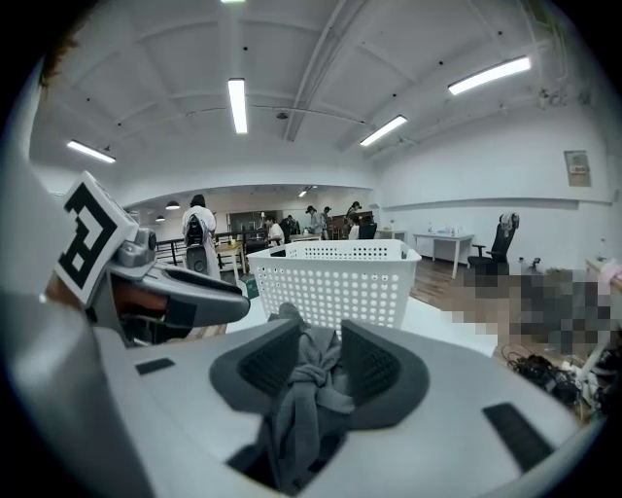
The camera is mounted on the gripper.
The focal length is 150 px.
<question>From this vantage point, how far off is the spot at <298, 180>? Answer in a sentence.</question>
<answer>The spot at <298, 180> is at a depth of 3.73 meters.</answer>
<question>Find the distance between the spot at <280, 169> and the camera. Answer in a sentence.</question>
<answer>By my estimate, the spot at <280, 169> is 3.50 meters from the camera.</answer>
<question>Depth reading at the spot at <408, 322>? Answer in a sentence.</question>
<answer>The spot at <408, 322> is at a depth of 0.35 meters.</answer>
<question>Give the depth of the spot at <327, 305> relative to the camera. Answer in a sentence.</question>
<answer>Looking through the camera, the spot at <327, 305> is about 0.27 meters away.</answer>
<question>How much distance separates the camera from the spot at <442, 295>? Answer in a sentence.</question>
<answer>The spot at <442, 295> sits 1.68 meters from the camera.</answer>
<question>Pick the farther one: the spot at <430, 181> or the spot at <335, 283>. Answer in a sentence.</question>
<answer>Of the two, the spot at <430, 181> and the spot at <335, 283>, the farther is the spot at <430, 181>.</answer>
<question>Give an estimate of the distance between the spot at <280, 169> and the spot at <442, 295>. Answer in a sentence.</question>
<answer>The Euclidean distance from the spot at <280, 169> to the spot at <442, 295> measures 4.30 meters.</answer>
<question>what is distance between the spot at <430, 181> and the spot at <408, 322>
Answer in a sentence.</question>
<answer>A string stretched from the spot at <430, 181> to the spot at <408, 322> would measure 4.10 meters.</answer>
